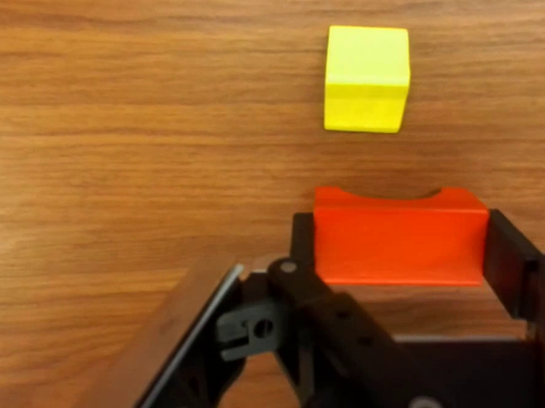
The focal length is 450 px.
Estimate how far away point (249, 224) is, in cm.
19.4
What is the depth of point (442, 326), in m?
0.201
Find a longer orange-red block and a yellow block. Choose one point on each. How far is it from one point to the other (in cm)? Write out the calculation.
Longer orange-red block: at (388, 241), depth ~ 15.7 cm
Yellow block: at (366, 75), depth ~ 15.8 cm
Difference in the image plane ~ 5.9 cm
Depth difference = 15.8 - 15.7 = 0.1 cm
Distance = sqrt(difference in the image plane**2 + depth difference**2) = sqrt(5.9**2 + 0.1**2) = 5.9 cm
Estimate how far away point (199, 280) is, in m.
0.113
